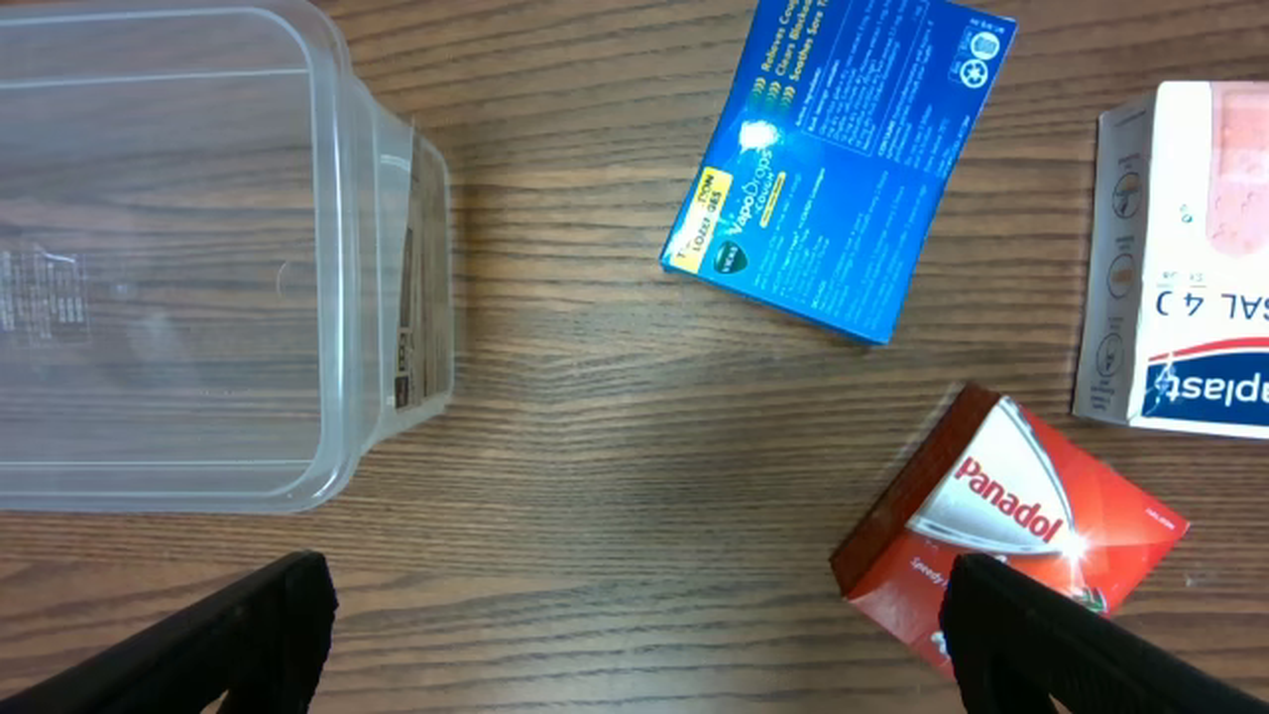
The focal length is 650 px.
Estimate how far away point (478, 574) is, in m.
0.266
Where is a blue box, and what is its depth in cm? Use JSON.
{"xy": [865, 72], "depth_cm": 21.0}
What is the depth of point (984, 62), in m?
0.206
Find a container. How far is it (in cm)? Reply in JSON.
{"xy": [227, 314], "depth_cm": 27.4}
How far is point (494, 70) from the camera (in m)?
0.255
